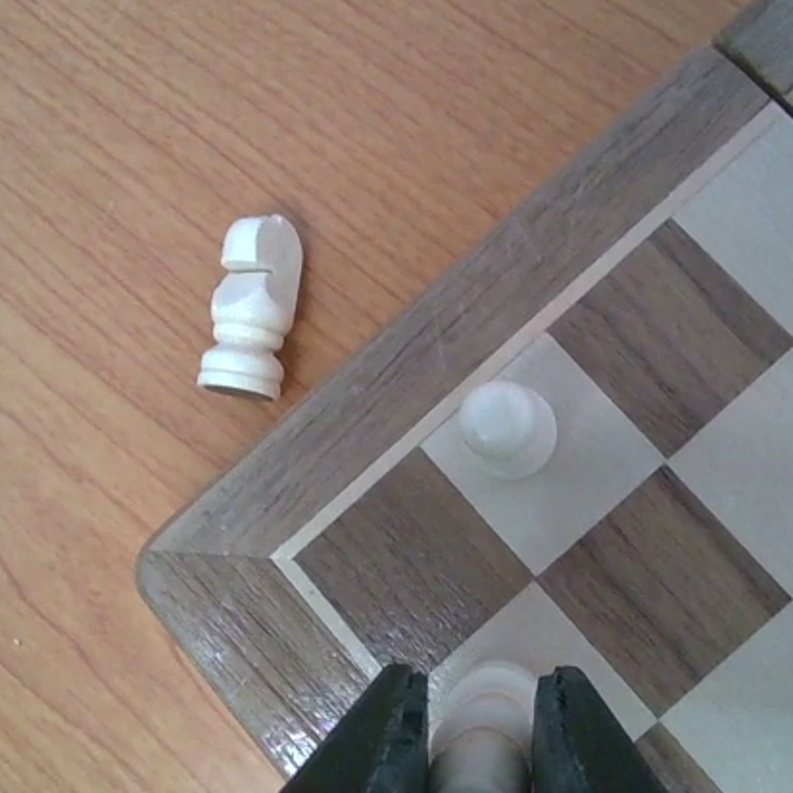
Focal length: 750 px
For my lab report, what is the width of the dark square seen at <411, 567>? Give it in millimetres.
29

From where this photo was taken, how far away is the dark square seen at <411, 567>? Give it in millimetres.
131

